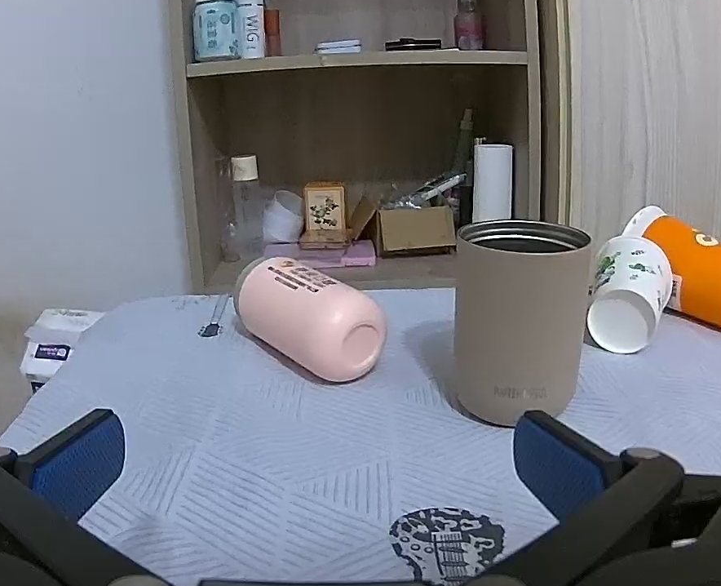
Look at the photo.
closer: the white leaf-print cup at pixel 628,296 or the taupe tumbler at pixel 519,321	taupe tumbler
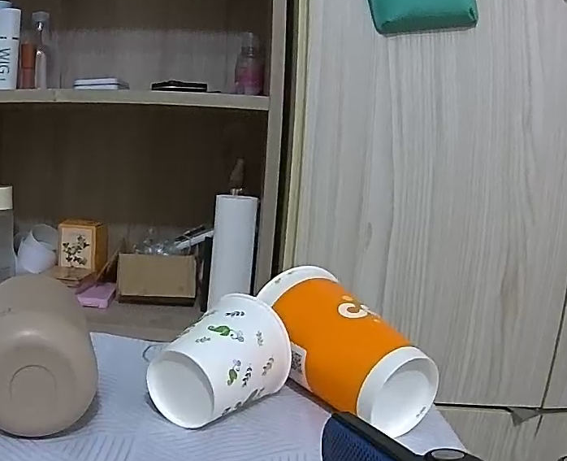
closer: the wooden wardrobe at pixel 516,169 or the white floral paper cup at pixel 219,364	white floral paper cup
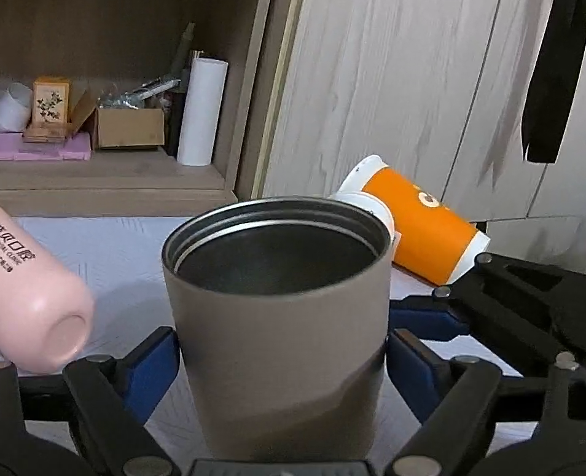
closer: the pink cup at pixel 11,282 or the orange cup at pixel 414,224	pink cup
